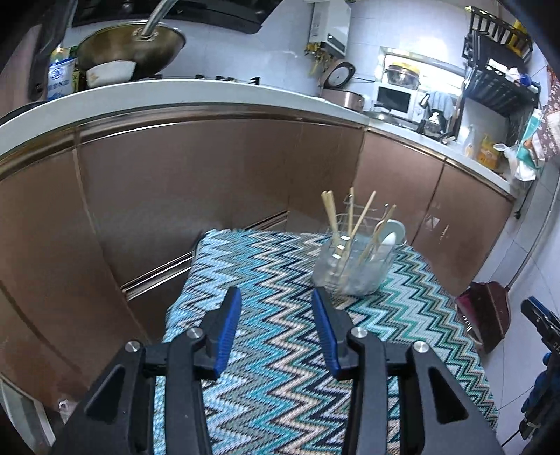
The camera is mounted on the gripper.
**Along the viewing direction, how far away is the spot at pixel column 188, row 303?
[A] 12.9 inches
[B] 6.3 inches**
A

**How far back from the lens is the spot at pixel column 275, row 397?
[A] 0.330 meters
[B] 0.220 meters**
B

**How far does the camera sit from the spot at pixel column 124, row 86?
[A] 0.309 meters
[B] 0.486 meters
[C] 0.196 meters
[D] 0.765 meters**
C

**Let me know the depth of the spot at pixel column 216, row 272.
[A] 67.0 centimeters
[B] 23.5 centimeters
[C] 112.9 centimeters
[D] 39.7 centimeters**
D

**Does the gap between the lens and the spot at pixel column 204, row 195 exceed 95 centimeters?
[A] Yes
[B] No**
B

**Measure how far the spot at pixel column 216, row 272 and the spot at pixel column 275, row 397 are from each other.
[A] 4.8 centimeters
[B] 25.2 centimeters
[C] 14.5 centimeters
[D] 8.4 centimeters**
B

